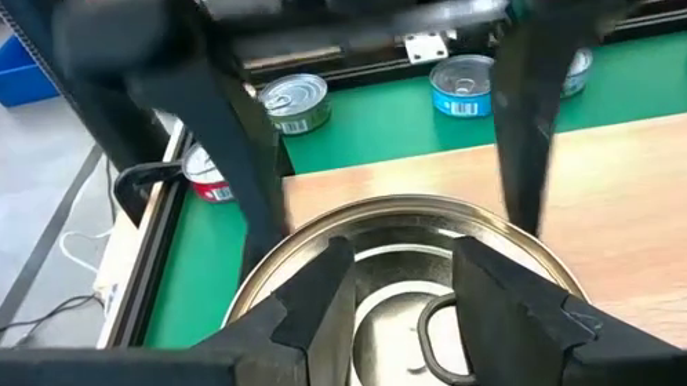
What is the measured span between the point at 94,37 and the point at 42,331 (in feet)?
5.06

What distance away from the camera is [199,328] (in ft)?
1.13

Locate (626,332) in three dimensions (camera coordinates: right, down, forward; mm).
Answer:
(40, 20, 61)

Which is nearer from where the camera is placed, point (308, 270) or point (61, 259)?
point (308, 270)

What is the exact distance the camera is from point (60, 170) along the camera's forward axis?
1.80 meters

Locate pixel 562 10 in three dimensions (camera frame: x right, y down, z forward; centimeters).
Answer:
(5.9, -4.9, 11.5)

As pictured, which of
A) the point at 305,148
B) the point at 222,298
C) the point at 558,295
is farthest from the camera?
the point at 305,148

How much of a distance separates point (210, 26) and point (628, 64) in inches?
18.72

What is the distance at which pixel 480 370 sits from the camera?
0.09 m

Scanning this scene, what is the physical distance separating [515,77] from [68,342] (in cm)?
152.2

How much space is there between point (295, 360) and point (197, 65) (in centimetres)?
9.4

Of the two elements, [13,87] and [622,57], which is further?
[13,87]

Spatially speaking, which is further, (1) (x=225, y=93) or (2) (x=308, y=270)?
(1) (x=225, y=93)

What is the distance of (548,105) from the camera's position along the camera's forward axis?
121 mm

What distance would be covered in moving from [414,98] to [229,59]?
35.7 centimetres

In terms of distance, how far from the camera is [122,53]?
120mm

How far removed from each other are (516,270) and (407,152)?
345 millimetres

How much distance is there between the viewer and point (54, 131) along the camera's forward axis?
77.93 inches

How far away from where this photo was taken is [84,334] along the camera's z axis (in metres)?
1.32

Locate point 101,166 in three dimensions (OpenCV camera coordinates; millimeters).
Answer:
(-946, -107, 1783)

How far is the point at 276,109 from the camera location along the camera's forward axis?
463 mm

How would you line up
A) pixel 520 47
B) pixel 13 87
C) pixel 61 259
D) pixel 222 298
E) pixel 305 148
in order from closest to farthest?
pixel 520 47, pixel 222 298, pixel 305 148, pixel 61 259, pixel 13 87

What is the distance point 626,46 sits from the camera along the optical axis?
470 millimetres
